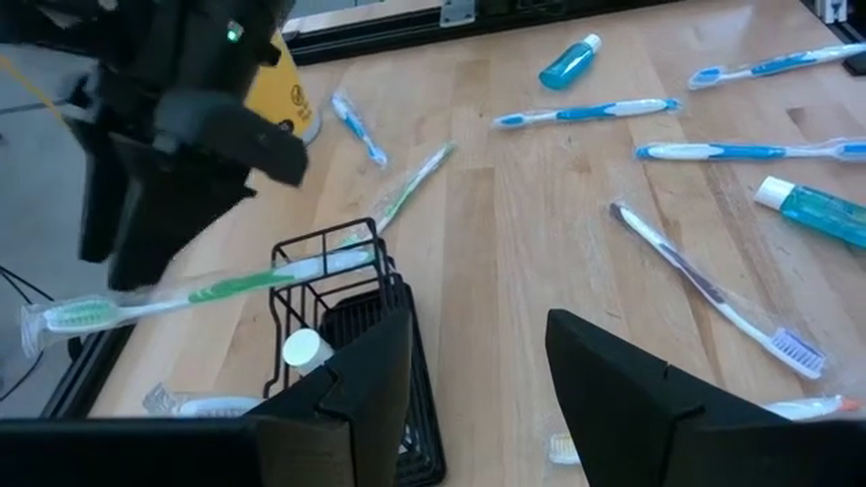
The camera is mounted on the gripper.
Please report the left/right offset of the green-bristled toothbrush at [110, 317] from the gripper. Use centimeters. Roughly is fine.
left 17 cm
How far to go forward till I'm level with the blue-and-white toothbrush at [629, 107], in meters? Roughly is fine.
about 0.38 m
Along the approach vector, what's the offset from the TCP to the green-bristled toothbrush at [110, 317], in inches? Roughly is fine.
about 4 in
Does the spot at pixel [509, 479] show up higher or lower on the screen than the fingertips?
lower
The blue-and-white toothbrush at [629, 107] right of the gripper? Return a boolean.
true
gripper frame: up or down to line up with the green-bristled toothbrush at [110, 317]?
down
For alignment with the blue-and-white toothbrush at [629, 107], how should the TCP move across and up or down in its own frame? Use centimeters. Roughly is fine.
right 19 cm, up 4 cm
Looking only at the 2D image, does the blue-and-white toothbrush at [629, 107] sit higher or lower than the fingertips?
higher
